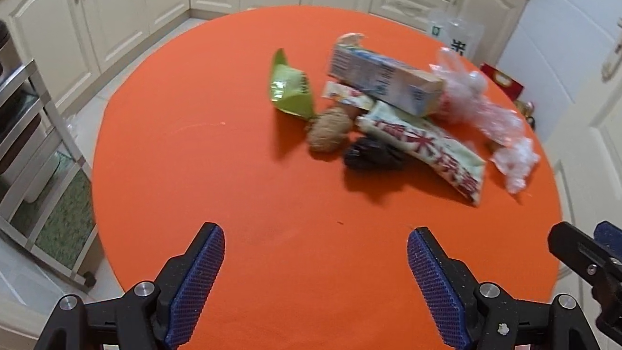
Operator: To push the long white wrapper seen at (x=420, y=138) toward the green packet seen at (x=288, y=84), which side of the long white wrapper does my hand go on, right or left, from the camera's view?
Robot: right
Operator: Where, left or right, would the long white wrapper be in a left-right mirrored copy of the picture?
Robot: left
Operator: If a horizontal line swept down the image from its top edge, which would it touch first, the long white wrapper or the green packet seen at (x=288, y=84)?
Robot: the green packet
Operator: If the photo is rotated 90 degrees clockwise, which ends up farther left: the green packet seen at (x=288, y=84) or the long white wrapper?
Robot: the long white wrapper
